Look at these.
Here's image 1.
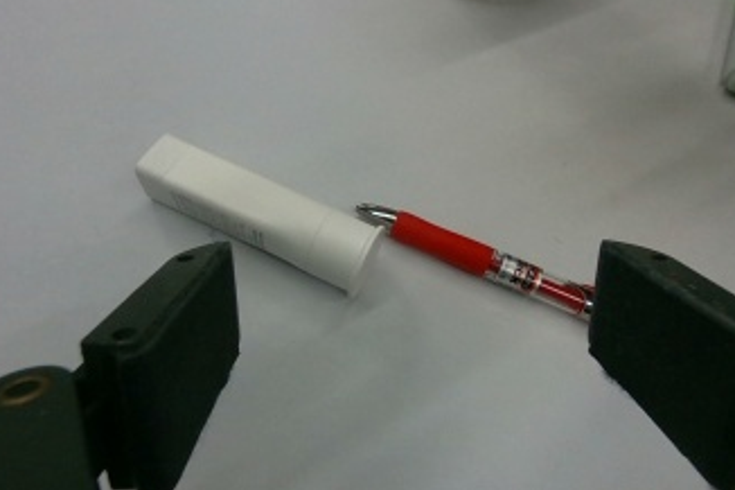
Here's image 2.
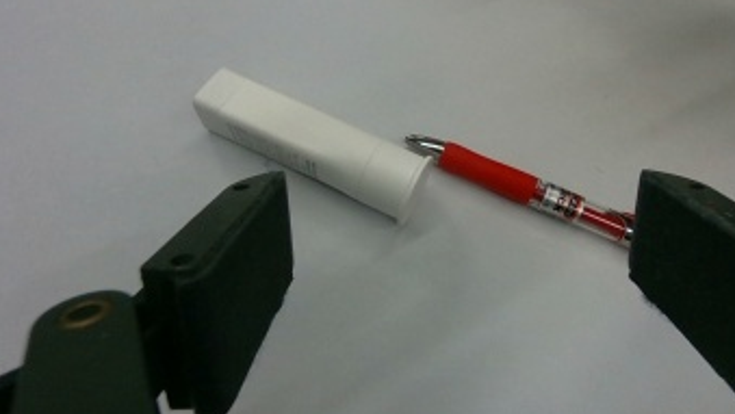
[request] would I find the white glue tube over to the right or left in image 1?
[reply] Left
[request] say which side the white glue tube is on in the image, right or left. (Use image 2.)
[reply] Left
